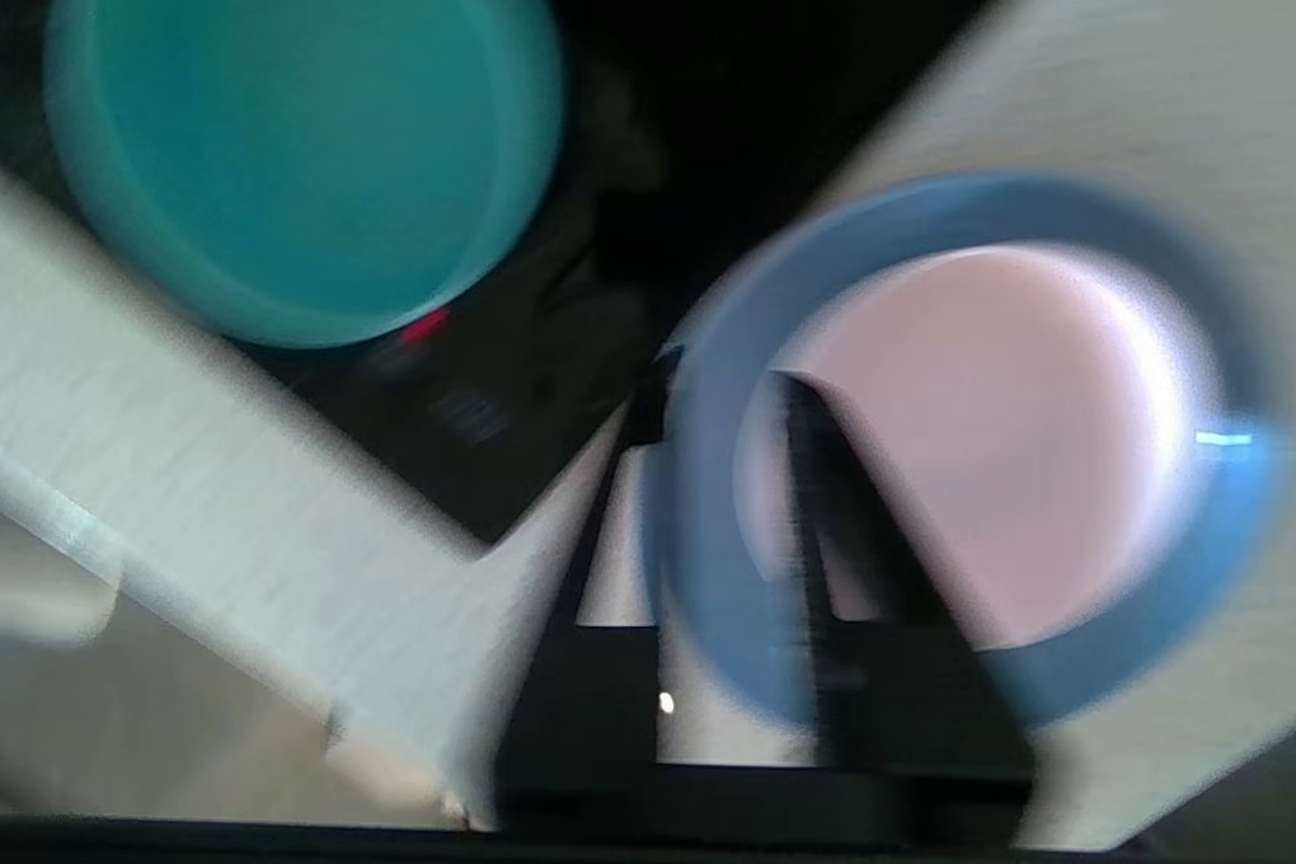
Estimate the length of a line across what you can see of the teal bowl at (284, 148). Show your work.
Actual size ≈ 16.1 cm
Opposite edges: (57, 148), (557, 148)
Apparent size = 557 − 57 = 500 px
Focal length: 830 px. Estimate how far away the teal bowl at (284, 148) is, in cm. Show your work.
Depth = focal length × actual size ÷ apparent size = 830 × 16.1 ÷ 500 = 26.7 cm
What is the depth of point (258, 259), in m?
0.244
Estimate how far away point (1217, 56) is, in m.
0.243
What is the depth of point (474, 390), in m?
0.284
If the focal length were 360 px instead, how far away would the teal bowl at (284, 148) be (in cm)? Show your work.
Depth = focal length × actual size ÷ apparent size = 360 × 16.1 ÷ 500 = 11.6 cm
